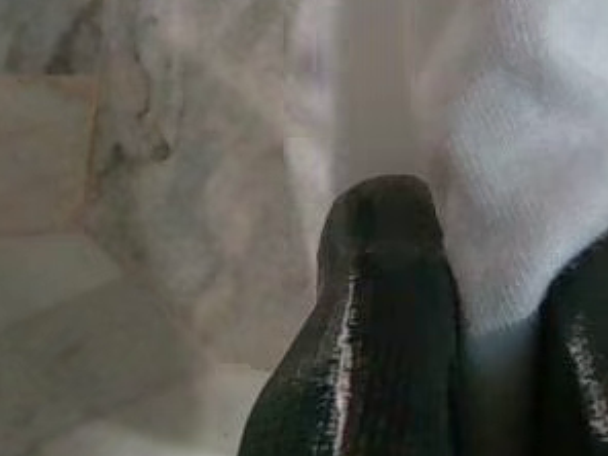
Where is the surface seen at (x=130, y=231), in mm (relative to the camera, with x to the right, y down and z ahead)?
(-170, 2, 866)

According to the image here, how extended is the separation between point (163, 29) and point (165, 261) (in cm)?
28.6

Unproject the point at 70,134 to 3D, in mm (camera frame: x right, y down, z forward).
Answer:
(-241, -99, 908)

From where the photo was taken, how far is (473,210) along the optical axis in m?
0.068

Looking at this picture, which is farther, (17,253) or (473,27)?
(17,253)

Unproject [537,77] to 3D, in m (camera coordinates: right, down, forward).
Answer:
(0.021, -0.013, 0.072)

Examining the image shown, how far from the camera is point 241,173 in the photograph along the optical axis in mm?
888

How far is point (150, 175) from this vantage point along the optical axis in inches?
35.00

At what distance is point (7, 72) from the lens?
94.4cm

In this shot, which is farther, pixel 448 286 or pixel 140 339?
pixel 140 339

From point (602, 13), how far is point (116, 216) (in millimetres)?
819

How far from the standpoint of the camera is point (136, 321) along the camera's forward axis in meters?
0.827

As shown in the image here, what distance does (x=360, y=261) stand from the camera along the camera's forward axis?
0.227 ft

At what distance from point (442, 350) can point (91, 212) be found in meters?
0.843

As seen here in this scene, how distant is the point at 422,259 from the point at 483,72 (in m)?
0.019

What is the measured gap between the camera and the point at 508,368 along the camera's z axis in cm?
6.6

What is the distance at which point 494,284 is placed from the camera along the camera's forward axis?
0.066 meters

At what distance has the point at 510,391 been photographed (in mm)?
67

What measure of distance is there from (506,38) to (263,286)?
2.519ft

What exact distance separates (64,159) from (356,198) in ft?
2.812

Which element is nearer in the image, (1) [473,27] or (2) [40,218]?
(1) [473,27]
